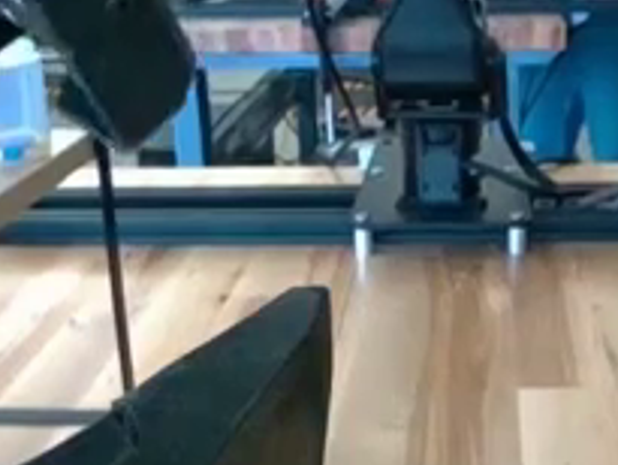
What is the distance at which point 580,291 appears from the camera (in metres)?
0.600

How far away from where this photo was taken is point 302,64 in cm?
173.7

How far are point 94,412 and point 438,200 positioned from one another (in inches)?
11.30

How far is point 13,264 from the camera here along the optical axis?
72.1 cm

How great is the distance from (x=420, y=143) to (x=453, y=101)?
0.131ft

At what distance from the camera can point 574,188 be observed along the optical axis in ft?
2.361

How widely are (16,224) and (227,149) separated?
1.269m

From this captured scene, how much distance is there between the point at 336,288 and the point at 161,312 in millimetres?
109

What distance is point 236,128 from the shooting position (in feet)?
6.719

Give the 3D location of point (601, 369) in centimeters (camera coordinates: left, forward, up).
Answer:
(-15.6, 50.9, -7.3)

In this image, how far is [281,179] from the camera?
2.704 feet

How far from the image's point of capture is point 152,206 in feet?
2.554

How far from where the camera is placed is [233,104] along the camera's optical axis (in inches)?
78.06

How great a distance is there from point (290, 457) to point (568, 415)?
0.409 metres

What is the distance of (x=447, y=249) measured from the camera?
68.8cm

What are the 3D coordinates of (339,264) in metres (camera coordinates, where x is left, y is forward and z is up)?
(-0.023, 0.676, -0.021)

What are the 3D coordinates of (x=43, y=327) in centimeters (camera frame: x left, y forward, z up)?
(15.5, 61.9, -5.6)
